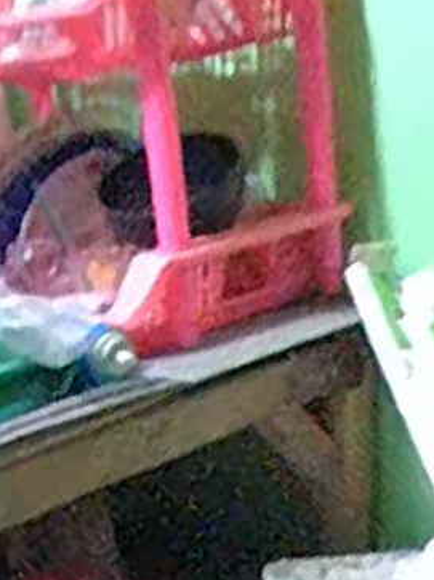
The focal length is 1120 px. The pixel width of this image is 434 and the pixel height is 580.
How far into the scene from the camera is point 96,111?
4.679ft

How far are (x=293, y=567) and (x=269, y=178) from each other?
42.3 centimetres

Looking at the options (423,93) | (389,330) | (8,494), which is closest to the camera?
(8,494)

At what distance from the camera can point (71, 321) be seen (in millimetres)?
919

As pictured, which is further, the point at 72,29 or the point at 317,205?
the point at 317,205

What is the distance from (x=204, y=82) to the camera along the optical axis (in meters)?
1.225

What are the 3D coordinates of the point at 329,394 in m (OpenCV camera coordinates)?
(0.115, 0.107, 1.144)

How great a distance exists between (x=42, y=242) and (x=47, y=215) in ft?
0.098

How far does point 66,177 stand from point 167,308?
22.8 centimetres

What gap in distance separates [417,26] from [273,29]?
0.158 meters

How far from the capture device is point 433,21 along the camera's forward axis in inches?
47.51

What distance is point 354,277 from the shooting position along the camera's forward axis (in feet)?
3.550

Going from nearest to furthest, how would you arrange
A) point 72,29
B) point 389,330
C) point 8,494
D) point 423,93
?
point 8,494 < point 72,29 < point 389,330 < point 423,93

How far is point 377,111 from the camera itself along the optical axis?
1178 mm

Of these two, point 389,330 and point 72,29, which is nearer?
point 72,29

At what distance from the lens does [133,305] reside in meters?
0.993

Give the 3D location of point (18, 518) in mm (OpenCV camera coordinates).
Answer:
(-157, 180, 883)

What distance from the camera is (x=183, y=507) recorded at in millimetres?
1078

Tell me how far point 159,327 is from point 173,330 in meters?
0.024

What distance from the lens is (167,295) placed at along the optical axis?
103.1 cm

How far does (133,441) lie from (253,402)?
0.479ft

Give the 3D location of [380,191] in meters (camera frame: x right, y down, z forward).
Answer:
(0.171, -0.102, 1.184)

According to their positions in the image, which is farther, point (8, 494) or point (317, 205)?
point (317, 205)
